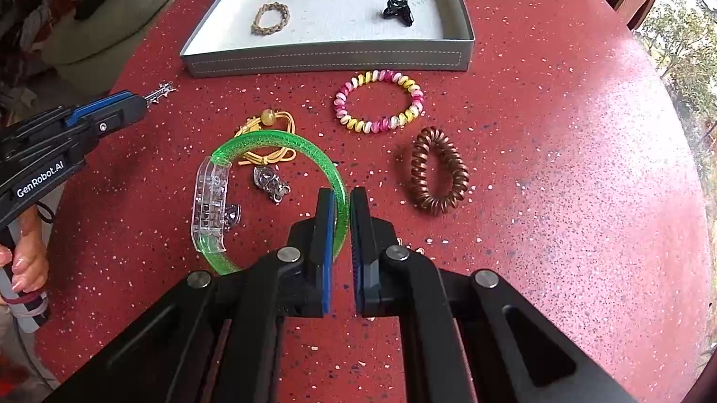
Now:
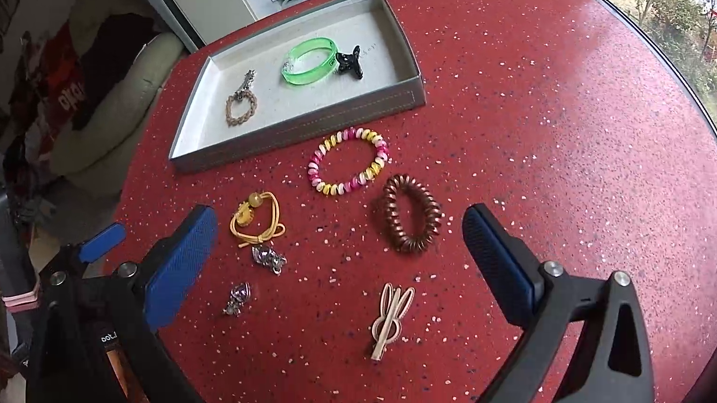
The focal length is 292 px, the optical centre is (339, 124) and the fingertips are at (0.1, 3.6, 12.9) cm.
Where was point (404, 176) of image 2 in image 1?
[439, 131]
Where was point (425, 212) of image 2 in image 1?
[453, 173]
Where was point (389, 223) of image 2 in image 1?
[414, 175]
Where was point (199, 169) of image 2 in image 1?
[209, 74]
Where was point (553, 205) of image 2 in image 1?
[566, 205]
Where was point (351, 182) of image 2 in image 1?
[380, 123]
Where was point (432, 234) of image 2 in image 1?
[457, 197]
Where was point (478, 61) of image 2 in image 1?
[522, 50]
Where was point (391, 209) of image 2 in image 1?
[420, 160]
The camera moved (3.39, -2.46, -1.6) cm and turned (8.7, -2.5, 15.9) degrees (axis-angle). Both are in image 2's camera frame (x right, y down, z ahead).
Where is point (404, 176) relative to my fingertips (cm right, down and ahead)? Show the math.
Match in image 1: (439, 131)
Lens distortion: small
Corrected for the turn = (439, 131) rotated by (-8.7, 2.5, -15.9) degrees = (458, 145)
Shift in x = 458 - 404 = 54 px
Pixels from centre = 458 - 339 = 119 px
Depth = (focal length × move right - pixels from centre × move ahead) / shift = (292 × 3.39 - 119 × (-1.6)) / 54 = (989.88 - (-190.4)) / 54 = 1180.28 / 54 = 21.9 cm
Right of the camera ≈ 5.0 cm
Down from the camera ≈ 4.0 cm
From the fingertips = (right, down, depth) - fingertips = (5.0, 4.0, 21.9) - (0.1, 3.6, 12.9) = (4.9, 0.4, 9.0) cm
Between the fingers? no
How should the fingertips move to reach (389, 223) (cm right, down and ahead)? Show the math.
Match in image 1: (414, 175)
Lens distortion: small
Corrected for the turn = (414, 175) rotated by (-8.7, 2.5, -15.9) degrees = (448, 197)
Shift in x = 448 - 389 = 59 px
Pixels from centre = 448 - 339 = 109 px
Depth = (focal length × move right - pixels from centre × move ahead) / shift = (292 × 3.39 - 109 × (-1.6)) / 59 = (989.88 - (-174.4)) / 59 = 1164.28 / 59 = 19.7 cm
Right of the camera ≈ 3.6 cm
Down from the camera ≈ 7.1 cm
From the fingertips = (right, down, depth) - fingertips = (3.6, 7.1, 19.7) - (0.1, 3.6, 12.9) = (3.5, 3.5, 6.8) cm
Between the fingers? no
